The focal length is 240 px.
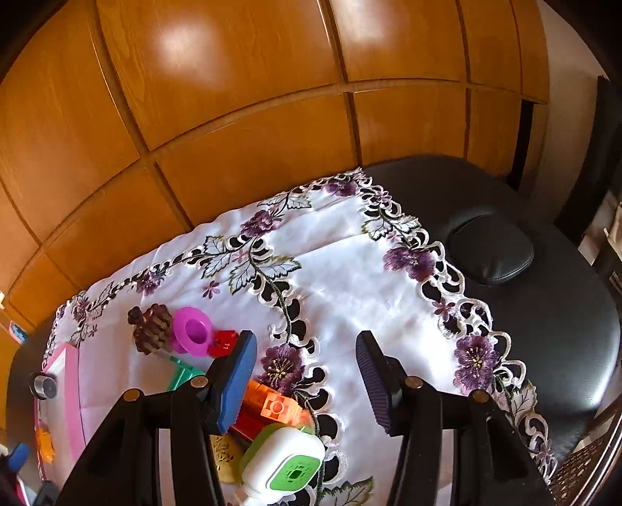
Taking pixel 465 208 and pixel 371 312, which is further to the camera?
pixel 465 208

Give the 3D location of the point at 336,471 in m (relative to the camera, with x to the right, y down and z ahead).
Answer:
(0.024, 0.156, 0.137)

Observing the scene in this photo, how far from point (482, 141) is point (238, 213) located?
0.748 m

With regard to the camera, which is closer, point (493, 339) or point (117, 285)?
point (493, 339)

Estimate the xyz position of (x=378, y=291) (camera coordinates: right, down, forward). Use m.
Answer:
(0.076, 0.021, 0.243)

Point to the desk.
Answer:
(544, 311)

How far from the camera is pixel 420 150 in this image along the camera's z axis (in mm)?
489

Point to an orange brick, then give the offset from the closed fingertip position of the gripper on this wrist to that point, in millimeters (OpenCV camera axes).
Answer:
(274, 407), offset (-24, 61, 23)

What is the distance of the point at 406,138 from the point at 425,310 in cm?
44.0

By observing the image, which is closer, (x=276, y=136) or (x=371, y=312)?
(x=371, y=312)

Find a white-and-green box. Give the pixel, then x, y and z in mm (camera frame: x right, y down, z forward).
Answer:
(283, 461), at (-14, 118, 114)

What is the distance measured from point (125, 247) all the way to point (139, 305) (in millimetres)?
212

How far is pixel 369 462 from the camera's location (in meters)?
0.137

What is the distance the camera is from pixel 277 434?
128 mm

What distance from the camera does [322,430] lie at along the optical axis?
0.538 feet

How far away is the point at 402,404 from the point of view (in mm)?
70

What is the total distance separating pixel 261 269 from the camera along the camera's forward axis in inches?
11.86

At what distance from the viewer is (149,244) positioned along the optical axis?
44.2 cm

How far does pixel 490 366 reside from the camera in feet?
0.518

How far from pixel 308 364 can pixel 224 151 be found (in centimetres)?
37.8

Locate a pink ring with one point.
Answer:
(193, 331)
